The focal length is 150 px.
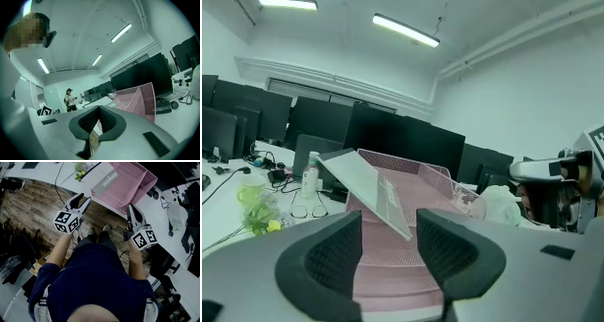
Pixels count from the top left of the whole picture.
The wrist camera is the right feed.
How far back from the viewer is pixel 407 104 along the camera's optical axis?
3.258 metres

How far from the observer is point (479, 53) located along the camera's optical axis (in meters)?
2.003

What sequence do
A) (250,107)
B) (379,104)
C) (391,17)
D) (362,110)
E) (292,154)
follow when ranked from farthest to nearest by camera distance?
(379,104)
(391,17)
(292,154)
(250,107)
(362,110)

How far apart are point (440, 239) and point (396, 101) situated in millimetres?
3403

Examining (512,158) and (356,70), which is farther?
(356,70)

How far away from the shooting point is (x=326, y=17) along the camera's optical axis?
1.870 m

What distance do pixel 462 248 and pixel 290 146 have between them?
110.0 cm

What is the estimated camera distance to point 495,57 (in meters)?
2.134

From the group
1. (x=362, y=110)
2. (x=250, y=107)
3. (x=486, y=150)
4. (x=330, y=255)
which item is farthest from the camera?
(x=486, y=150)

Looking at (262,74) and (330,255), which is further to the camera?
(262,74)

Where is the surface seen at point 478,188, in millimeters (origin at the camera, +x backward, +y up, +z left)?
(-1123, -225, -592)

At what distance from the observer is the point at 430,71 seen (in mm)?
3206

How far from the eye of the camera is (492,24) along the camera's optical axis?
1702 mm

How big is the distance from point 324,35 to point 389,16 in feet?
4.831

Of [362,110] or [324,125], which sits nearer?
[362,110]

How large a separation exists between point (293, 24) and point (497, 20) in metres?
3.985

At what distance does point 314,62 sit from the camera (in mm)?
2335

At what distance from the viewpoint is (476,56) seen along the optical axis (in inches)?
84.60

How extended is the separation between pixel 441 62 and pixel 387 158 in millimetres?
3646

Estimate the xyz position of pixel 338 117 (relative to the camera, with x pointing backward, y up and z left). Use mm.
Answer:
(-789, 249, 379)

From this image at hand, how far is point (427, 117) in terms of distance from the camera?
3642 mm

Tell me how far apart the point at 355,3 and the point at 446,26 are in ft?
5.551

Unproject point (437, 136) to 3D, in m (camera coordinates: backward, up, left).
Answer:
(-0.626, 0.103, -0.149)
